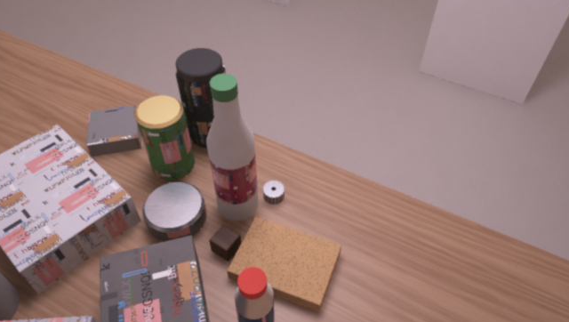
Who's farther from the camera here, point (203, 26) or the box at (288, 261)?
point (203, 26)
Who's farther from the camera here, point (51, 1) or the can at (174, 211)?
point (51, 1)
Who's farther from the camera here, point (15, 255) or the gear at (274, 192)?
the gear at (274, 192)
